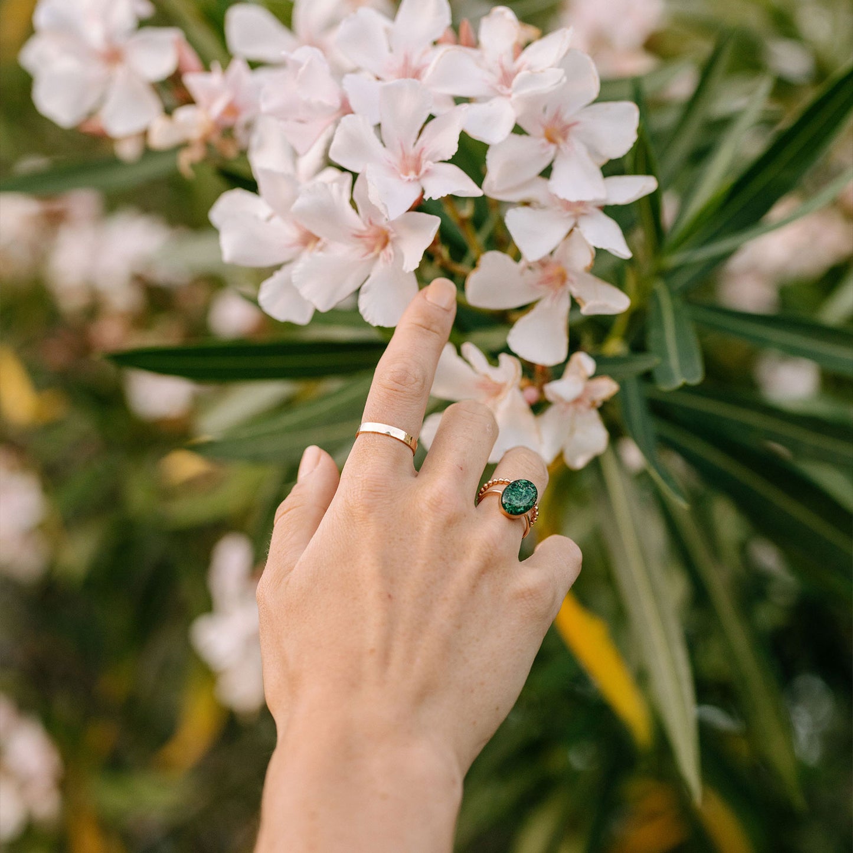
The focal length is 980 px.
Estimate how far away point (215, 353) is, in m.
0.394
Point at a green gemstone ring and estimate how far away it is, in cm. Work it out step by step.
Pixel: (515, 499)
Endpoints: (488, 482), (538, 515)
Size in pixels = sqrt((538 - 488)**2 + (515 - 482)**2) = 60 px
Real size ~ 1.9 cm
Distance from the camera = focal length * real size / size in pixels = 980 * 1.9 / 60 = 31.0 cm
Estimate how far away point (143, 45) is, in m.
0.382
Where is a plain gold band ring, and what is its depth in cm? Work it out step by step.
Pixel: (390, 433)
Endpoints: (360, 425), (417, 443)
Size in pixels = sqrt((417 - 360)**2 + (443 - 425)**2) = 60 px
Real size ~ 1.8 cm
Distance from the camera = focal length * real size / size in pixels = 980 * 1.8 / 60 = 29.4 cm
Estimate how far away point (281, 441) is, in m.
0.395
